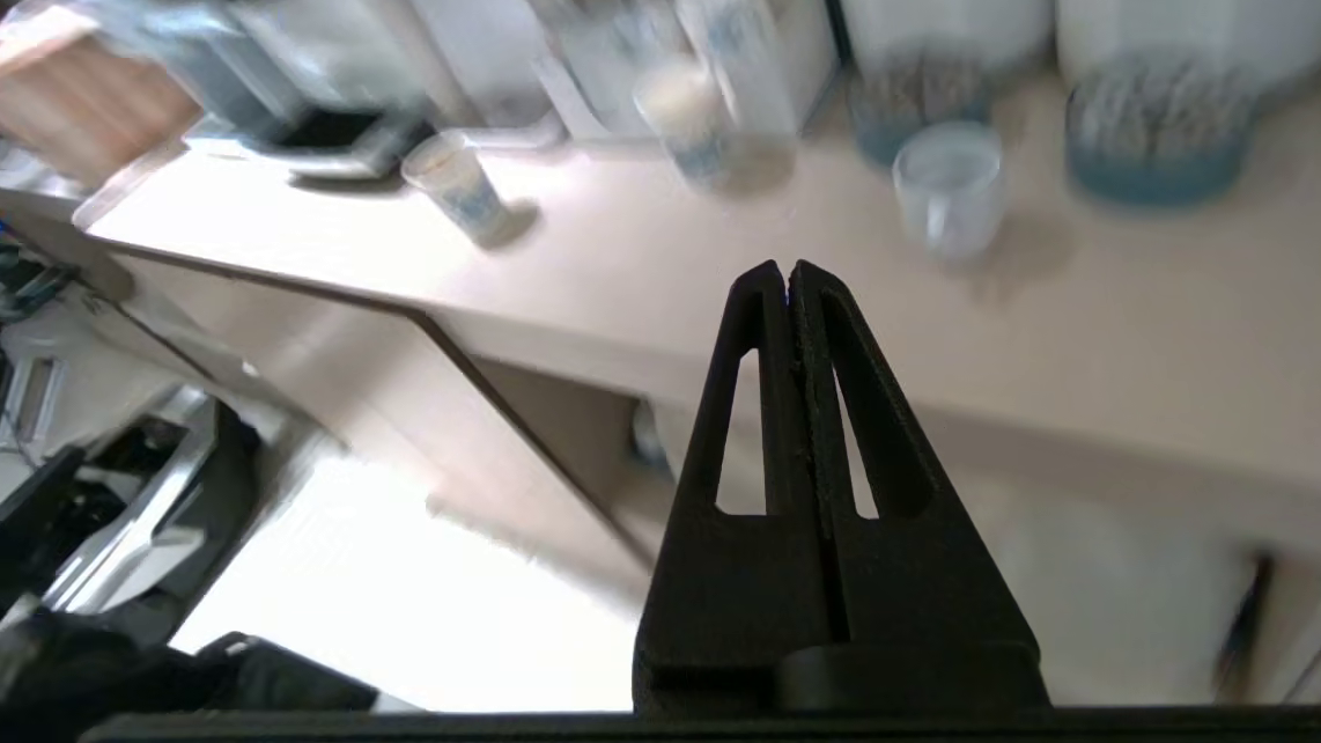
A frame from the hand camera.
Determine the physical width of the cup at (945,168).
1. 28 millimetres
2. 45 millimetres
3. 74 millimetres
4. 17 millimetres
3

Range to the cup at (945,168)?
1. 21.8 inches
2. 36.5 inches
1

